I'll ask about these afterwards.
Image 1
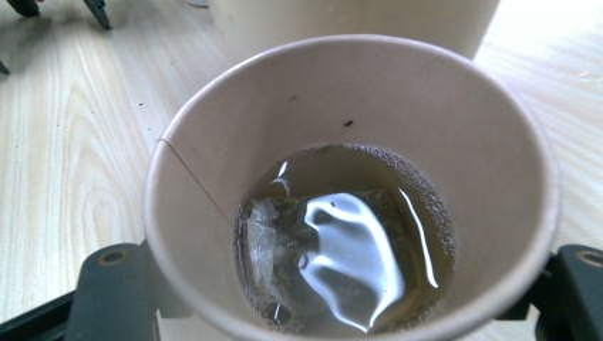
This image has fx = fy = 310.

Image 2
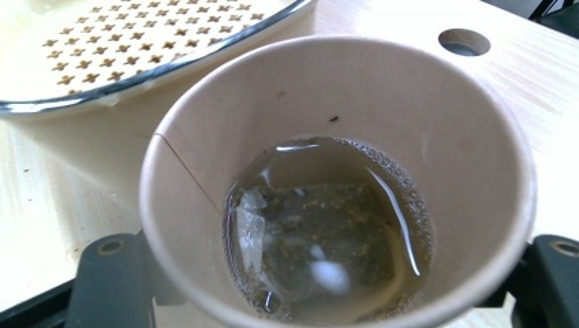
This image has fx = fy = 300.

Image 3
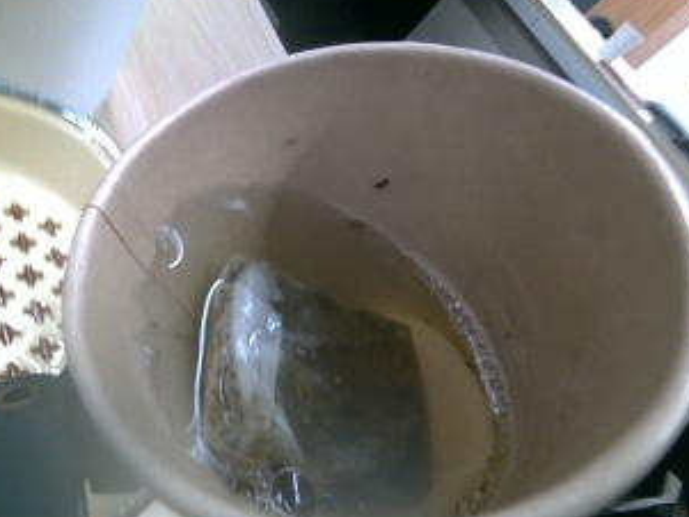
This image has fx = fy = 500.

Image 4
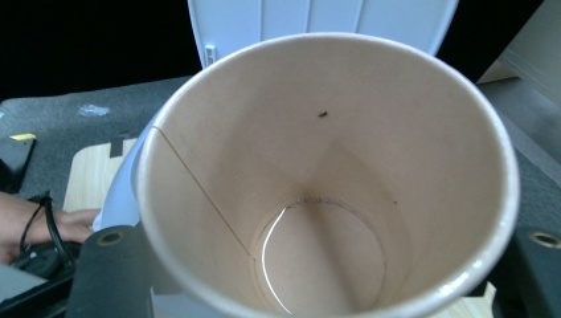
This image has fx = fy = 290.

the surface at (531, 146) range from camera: 147 cm
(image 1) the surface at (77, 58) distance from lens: 28 cm
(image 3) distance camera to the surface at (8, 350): 13 cm
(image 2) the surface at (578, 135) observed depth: 23 cm
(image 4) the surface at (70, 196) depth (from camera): 45 cm
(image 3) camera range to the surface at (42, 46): 22 cm
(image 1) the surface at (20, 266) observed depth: 16 cm
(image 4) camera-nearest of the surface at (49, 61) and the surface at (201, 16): the surface at (201, 16)
